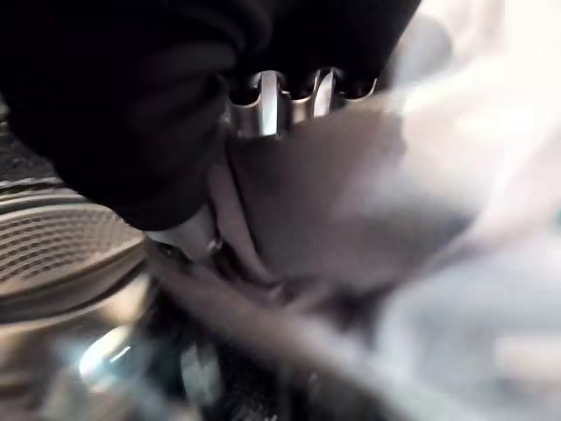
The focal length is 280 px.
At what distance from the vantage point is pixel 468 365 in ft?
0.331

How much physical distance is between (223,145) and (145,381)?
145 millimetres

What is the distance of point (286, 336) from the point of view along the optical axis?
3.83 inches

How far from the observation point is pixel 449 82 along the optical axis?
0.395ft

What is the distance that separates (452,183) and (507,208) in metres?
0.026

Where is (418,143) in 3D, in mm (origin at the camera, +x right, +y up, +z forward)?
(58, 31, 106)

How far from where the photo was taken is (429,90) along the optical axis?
0.115 metres

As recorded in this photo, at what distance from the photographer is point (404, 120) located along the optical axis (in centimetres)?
10.8

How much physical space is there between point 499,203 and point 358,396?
0.301 feet

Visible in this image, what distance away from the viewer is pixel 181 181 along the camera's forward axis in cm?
6.8

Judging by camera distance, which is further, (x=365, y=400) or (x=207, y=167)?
(x=365, y=400)

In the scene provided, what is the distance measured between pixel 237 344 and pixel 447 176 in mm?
98

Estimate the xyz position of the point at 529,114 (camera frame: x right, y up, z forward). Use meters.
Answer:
(0.112, 0.046, 0.117)

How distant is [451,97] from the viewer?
11.7 cm

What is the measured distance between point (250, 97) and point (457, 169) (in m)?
0.084

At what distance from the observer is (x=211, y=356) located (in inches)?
4.60

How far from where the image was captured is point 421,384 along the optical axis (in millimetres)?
105

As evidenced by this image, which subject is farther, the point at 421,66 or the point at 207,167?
the point at 421,66

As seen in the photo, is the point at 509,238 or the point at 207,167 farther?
the point at 509,238

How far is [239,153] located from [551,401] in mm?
142

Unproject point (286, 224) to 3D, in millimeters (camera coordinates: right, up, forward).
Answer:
(7, 0, 104)
